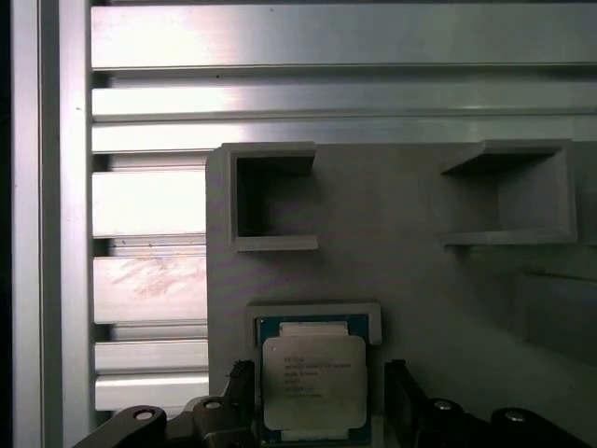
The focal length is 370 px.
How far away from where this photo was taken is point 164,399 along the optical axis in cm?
17.0

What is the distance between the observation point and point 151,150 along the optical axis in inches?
6.86

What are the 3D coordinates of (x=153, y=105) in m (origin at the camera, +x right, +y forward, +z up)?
(-0.069, 0.175, 0.059)

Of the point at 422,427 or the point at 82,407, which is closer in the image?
the point at 422,427

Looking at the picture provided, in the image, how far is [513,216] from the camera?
0.522 ft

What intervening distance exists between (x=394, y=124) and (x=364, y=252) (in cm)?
6.4

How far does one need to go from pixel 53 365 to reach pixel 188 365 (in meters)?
0.063

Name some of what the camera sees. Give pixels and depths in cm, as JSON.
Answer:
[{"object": "small flat square silver chip", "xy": [312, 383], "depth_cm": 15.1}, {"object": "grey plastic plate", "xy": [420, 196], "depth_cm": 17.0}]

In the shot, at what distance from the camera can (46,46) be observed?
0.174 m

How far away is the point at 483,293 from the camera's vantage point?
0.555 ft

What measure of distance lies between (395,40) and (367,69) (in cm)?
2.0

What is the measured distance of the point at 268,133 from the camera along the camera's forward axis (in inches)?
6.94

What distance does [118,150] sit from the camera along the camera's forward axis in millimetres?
174

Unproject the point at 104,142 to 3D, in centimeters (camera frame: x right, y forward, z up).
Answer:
(-9.2, 17.4, 4.1)

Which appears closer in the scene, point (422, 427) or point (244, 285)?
point (422, 427)

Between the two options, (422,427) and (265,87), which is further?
(265,87)

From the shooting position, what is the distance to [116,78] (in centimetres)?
17.7

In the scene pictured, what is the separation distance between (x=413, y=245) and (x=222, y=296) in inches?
3.55
